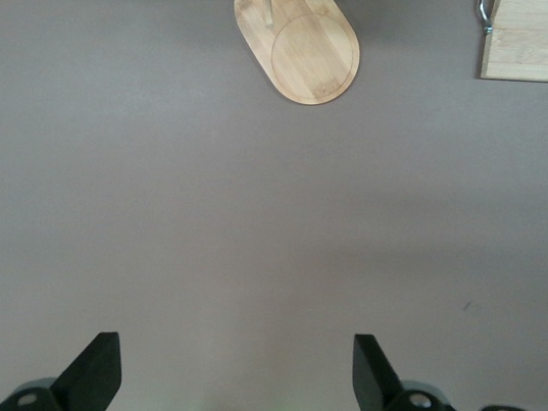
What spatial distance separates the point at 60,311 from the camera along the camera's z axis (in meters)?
0.668

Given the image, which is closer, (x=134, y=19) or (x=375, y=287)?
(x=134, y=19)

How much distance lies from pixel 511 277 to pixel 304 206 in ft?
1.173

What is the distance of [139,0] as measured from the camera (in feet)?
1.901

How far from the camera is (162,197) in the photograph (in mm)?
631

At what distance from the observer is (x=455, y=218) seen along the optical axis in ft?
2.076

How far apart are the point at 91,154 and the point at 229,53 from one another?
26.9 cm

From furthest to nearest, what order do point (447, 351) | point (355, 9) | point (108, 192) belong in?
1. point (447, 351)
2. point (108, 192)
3. point (355, 9)

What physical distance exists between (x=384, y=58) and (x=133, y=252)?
0.499 meters

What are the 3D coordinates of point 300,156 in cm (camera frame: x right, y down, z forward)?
(4.1, -7.6, 61.8)

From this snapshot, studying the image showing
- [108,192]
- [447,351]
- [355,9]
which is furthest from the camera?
[447,351]

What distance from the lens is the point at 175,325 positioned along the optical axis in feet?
2.200

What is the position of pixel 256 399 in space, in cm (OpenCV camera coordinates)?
(-3.1, 34.3, 69.4)

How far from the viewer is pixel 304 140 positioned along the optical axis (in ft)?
2.013

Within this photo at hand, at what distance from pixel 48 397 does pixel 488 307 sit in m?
0.702

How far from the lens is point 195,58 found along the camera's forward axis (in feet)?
1.947

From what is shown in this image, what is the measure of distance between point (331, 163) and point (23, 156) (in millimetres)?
492

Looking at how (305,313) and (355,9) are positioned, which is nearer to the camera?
(355,9)

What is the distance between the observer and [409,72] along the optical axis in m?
0.595

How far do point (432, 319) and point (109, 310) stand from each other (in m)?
0.546

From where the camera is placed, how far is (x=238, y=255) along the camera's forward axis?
2.123 ft

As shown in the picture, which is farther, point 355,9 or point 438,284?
point 438,284

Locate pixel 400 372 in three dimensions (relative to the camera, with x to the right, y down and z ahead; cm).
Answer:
(21.7, 28.8, 68.2)
